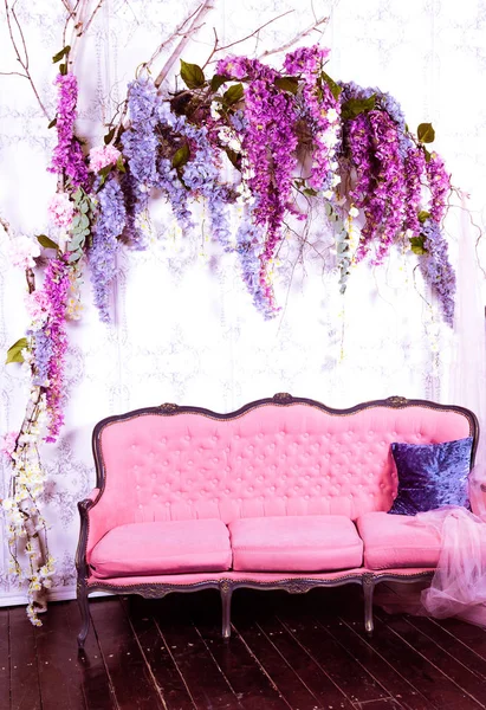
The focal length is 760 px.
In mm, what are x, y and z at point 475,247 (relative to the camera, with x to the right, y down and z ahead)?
(1344, -617, 4402)

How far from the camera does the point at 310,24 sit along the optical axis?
14.2 ft

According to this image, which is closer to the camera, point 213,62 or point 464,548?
point 464,548

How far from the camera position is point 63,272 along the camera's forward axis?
154 inches

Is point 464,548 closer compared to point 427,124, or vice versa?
point 464,548

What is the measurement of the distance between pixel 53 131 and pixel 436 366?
2561 mm

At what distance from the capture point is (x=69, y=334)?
13.7 ft

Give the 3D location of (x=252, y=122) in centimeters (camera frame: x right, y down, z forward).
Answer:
(5, -120, 395)

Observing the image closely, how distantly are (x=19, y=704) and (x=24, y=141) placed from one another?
2.73 metres

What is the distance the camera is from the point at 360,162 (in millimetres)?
4172

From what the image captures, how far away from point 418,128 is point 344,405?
1.64m

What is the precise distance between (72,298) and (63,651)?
1.77 metres

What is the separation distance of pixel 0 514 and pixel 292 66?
2827 millimetres

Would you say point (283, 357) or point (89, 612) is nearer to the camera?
point (89, 612)

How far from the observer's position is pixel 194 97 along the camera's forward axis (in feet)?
13.2

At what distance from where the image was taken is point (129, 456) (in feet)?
13.3

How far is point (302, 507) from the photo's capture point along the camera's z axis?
415cm

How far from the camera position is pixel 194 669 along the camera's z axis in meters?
3.26

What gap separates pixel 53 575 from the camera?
4203 mm

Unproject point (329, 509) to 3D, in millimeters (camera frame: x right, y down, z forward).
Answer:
(470, 841, 4156)

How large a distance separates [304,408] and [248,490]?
54cm
